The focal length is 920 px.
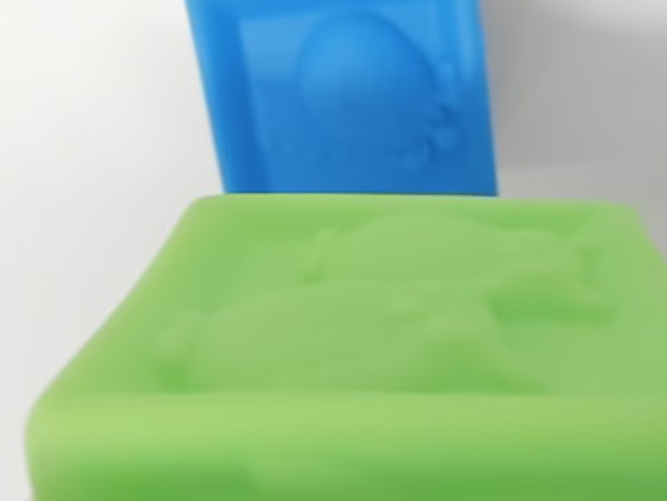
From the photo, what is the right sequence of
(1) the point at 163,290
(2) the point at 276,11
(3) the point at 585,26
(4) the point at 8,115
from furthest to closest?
(4) the point at 8,115, (3) the point at 585,26, (2) the point at 276,11, (1) the point at 163,290

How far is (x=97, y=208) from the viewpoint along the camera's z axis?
245 millimetres

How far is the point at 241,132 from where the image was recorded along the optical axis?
0.607ft

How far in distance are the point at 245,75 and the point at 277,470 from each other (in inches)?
5.18

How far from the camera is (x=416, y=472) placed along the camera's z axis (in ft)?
0.195

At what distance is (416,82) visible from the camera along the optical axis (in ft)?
0.583

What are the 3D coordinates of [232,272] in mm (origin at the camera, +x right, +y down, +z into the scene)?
(-8, 2, 79)

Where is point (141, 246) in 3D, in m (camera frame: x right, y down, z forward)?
(-0.050, -0.001, 0.248)

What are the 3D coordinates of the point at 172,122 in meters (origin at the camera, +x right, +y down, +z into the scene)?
(-0.040, -0.032, 0.236)

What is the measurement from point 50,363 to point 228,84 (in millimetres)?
116

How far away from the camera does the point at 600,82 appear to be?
0.727 ft

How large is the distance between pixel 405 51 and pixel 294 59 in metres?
0.022

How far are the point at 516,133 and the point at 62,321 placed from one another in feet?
0.428

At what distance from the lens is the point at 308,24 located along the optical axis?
0.579ft

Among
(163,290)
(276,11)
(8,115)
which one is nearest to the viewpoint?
(163,290)

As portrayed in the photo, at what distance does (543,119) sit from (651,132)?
0.027 meters

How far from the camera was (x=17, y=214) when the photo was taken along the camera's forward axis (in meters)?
0.248

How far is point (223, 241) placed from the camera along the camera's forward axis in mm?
83

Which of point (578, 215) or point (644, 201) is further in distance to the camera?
point (644, 201)

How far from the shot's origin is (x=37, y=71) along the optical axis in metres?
0.235

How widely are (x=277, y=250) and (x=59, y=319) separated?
0.188 metres

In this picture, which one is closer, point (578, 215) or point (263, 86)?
point (578, 215)

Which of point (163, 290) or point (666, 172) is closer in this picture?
point (163, 290)
